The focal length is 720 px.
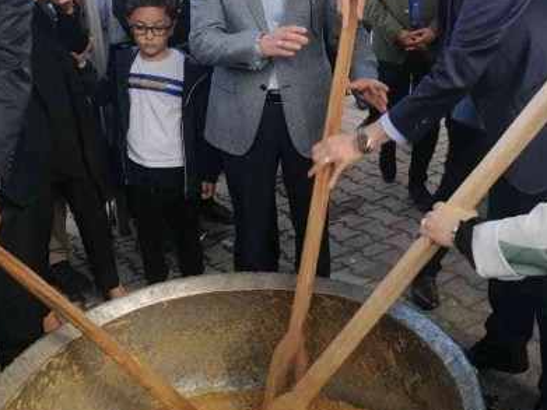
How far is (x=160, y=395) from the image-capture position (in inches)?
100

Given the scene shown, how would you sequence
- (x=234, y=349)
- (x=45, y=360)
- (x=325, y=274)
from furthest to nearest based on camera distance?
(x=325, y=274) > (x=234, y=349) > (x=45, y=360)

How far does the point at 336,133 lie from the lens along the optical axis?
2513 mm

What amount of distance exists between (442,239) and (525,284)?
1.26 m

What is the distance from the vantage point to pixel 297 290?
243cm

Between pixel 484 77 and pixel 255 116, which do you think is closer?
pixel 484 77

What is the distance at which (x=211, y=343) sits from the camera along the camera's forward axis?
2.85m

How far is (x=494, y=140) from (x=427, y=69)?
2241 mm

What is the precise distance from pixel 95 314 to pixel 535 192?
164cm

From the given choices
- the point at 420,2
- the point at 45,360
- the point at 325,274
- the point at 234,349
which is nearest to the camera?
the point at 45,360

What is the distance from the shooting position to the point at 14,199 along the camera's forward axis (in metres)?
2.98

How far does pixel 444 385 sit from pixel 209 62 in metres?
1.69

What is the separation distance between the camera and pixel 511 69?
8.29 ft

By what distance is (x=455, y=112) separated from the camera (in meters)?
3.38

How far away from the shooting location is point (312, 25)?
319 cm

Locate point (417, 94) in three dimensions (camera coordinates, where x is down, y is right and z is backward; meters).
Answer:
(-0.40, 0.52, -2.53)

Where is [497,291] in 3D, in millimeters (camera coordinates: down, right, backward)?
(377, 974, -3077)

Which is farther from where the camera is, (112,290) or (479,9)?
(112,290)

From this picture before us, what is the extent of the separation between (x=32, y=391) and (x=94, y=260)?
156 centimetres

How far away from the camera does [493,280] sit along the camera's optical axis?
3126 millimetres

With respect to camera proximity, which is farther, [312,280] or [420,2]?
[420,2]

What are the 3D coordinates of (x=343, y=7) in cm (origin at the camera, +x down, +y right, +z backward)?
(-80, 28, -286)

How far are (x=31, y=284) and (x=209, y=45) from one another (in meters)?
1.29
